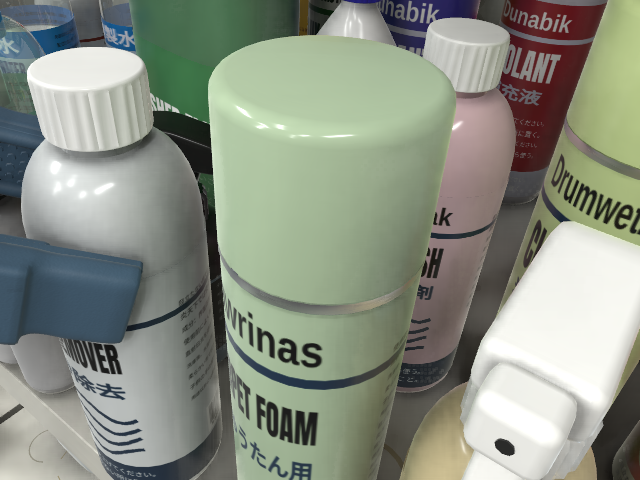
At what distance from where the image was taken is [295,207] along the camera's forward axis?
116 mm

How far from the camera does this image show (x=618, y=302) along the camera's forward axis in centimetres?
10.4

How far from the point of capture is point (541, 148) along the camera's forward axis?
0.455 meters

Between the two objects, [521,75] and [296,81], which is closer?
[296,81]

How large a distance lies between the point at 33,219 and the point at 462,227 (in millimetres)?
172

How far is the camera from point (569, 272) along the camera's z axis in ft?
0.362

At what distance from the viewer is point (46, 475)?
0.710 meters

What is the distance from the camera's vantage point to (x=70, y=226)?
0.162 m

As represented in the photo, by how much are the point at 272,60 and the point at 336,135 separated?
36 millimetres

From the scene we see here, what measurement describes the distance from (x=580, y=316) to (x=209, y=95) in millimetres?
87

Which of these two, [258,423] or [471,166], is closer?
[258,423]

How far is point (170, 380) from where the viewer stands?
8.26 inches

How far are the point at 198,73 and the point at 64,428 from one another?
22.2 cm

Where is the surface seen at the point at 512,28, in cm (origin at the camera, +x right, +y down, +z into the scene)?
(14.2, -15.6, 41.3)

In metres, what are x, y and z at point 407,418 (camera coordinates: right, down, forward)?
(0.049, 0.101, 0.316)

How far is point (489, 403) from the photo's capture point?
8.7 cm

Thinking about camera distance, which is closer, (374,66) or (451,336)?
(374,66)

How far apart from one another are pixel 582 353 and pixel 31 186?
15.2 cm

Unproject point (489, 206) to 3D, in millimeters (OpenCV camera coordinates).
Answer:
(76, -15, 250)

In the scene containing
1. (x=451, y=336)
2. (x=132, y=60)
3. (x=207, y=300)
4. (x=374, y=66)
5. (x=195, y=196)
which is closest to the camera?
(x=374, y=66)

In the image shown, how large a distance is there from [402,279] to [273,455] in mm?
80

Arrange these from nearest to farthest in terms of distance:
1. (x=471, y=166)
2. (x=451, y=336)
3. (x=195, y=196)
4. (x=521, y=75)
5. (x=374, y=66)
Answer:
(x=374, y=66)
(x=195, y=196)
(x=471, y=166)
(x=451, y=336)
(x=521, y=75)

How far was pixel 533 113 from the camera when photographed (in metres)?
0.434
